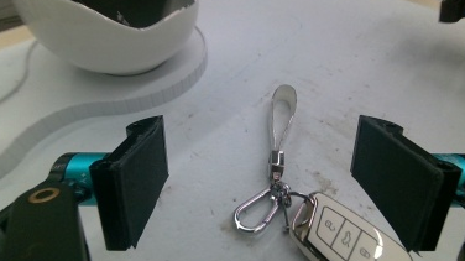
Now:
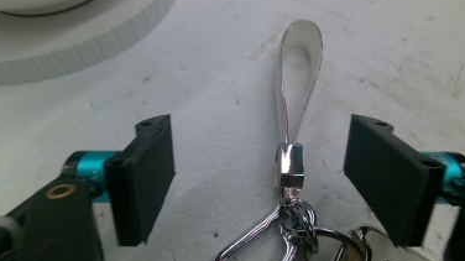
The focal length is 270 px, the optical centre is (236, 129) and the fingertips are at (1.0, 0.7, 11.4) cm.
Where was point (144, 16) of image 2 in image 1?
[189, 78]
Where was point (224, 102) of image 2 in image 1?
[238, 130]
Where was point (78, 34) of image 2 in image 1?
[151, 87]
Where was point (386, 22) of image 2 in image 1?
[339, 87]
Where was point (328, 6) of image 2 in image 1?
[303, 76]
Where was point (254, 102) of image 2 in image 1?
[256, 131]
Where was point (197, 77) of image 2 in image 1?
[221, 115]
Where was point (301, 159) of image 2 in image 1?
[283, 160]
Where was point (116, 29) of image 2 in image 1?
[174, 84]
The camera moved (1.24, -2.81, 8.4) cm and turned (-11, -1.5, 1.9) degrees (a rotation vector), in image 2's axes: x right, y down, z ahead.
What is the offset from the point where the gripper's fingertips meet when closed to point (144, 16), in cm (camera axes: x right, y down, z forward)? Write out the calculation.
Same point in image 1: (189, 78)
Lens distortion: small
Corrected for the turn = (189, 78) rotated by (11, 1.5, -1.9) degrees = (191, 24)
Disparity in x = 191 - 144 = 47 px
Pixels from centre = 191 - 236 = -45 px
Depth = (focal length * move right - pixels from centre * move ahead) / disparity = (270 * 1.24 - (-45) * 8.4) / 47 = (334.8 - (-378)) / 47 = 712.8 / 47 = 15.2 cm
Right of the camera = (x - centre x) * depth / focal length = (144 - 236) * 15.2 / 270 = -5.2 cm
Down from the camera = (y - centre y) * depth / focal length = (16 - 129) * 15.2 / 270 = -6.4 cm
From the fingertips = (right, down, depth) - fingertips = (-5.2, -6.4, 15.2) - (1.0, 0.7, 11.4) = (-6.2, -7.1, 3.8) cm
Between the fingers? no
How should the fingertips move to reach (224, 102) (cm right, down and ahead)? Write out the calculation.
Same point in image 1: (238, 130)
Lens distortion: small
Corrected for the turn = (238, 130) rotated by (11, 1.5, -1.9) degrees = (244, 77)
Disparity in y = 77 - 102 = -25 px
Pixels from centre = 77 - 129 = -52 px
Depth = (focal length * move down - pixels from centre * move ahead) / disparity = (270 * (-2.81) - (-52) * 8.4) / (-25) = (-758.7 - (-436.8)) / (-25) = -321.9 / (-25) = 12.9 cm
Right of the camera = (x - centre x) * depth / focal length = (224 - 236) * 12.9 / 270 = -0.6 cm
Down from the camera = (y - centre y) * depth / focal length = (102 - 129) * 12.9 / 270 = -1.3 cm
From the fingertips = (right, down, depth) - fingertips = (-0.6, -1.3, 12.9) - (1.0, 0.7, 11.4) = (-1.6, -2.0, 1.5) cm
Between the fingers? no
